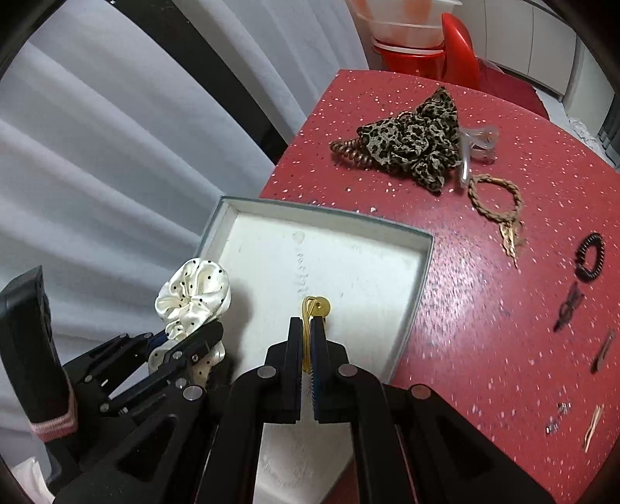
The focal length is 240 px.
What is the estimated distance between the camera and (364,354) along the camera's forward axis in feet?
0.574

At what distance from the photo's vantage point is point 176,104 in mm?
256

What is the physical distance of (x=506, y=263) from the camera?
0.148m

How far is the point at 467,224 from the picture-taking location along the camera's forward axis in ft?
0.559

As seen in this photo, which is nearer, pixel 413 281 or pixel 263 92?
pixel 413 281

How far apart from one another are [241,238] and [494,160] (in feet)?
0.953

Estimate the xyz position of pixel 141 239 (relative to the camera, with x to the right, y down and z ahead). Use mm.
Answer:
(-254, -39, 311)

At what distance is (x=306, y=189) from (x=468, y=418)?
268 millimetres

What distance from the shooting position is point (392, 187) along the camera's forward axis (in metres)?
0.207

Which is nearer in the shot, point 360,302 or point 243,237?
point 360,302

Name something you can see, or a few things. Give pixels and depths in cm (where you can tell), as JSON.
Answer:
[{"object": "red worktop", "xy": [484, 310], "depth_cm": 14.8}, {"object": "leopard-print scrunchie", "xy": [415, 137], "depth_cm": 17.7}, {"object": "yellow beaded cord bracelet", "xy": [316, 306]}]

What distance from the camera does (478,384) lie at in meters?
0.133

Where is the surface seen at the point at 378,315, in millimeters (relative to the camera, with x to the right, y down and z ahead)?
(59, 41, 179)

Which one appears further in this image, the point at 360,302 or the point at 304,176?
the point at 304,176

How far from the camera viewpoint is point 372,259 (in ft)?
0.633

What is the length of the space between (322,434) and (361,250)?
0.539 feet

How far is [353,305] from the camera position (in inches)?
7.44

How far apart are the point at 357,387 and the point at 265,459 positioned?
20.0 centimetres
